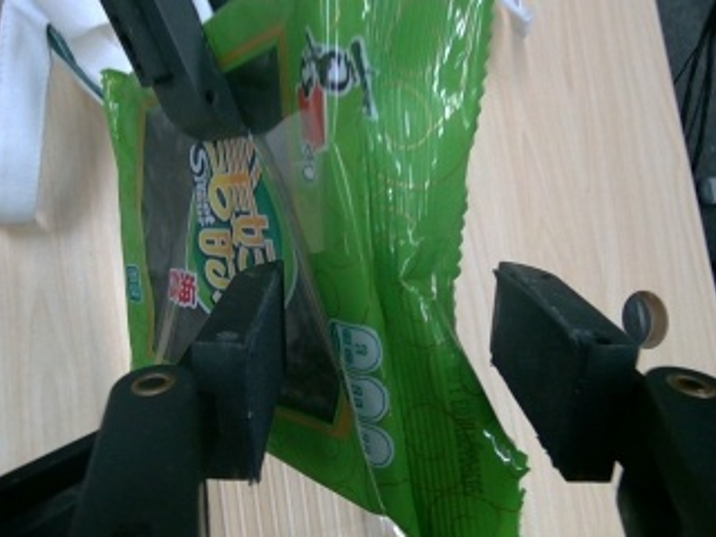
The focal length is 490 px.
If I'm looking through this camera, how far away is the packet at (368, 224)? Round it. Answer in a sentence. The packet at (368, 224) has a depth from the camera of 10 centimeters.
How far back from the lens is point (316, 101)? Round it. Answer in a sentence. Point (316, 101) is at a depth of 9 centimeters.
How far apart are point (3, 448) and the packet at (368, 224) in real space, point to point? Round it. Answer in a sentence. Measured point to point, point (3, 448) and the packet at (368, 224) are 30 centimeters apart.
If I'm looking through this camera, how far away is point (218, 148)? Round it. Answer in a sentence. From the look of it, point (218, 148) is 13 centimeters from the camera.
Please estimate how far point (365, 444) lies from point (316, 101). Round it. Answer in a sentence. The real-world distance between point (365, 444) and point (316, 101) is approximately 7 centimeters.
